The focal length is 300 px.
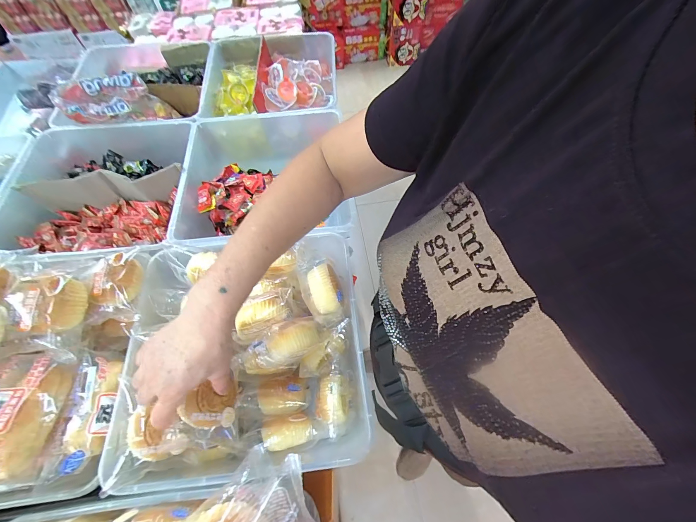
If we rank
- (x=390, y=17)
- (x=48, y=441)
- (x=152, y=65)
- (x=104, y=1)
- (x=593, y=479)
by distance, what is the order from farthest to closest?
(x=390, y=17)
(x=104, y=1)
(x=152, y=65)
(x=48, y=441)
(x=593, y=479)

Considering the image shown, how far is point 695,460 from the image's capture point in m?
0.126

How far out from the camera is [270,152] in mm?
750

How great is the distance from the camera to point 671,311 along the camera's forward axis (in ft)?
0.394

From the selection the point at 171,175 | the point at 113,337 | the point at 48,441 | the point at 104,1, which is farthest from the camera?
the point at 104,1

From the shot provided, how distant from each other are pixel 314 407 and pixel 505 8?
0.442m

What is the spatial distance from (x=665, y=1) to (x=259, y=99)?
0.657 metres

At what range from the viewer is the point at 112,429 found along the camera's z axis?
1.108ft

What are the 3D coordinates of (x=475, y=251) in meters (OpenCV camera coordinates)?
(0.084, -0.006, 0.199)

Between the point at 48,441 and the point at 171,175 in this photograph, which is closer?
the point at 48,441

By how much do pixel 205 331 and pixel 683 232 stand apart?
1.077 ft

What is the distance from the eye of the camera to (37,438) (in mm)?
318

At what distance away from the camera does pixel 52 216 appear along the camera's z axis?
0.573m

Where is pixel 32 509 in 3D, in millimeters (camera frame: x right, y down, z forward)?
(-325, 257, 309)

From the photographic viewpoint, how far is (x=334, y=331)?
0.432 meters

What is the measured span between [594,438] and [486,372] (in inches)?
2.39

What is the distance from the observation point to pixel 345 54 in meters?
2.360

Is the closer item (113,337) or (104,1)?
(113,337)

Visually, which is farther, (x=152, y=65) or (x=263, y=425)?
(x=152, y=65)

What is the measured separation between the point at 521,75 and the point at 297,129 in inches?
21.47

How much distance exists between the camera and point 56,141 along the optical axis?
59.9 centimetres

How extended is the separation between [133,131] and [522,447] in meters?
0.782

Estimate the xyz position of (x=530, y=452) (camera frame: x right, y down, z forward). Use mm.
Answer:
(108, 114, 178)
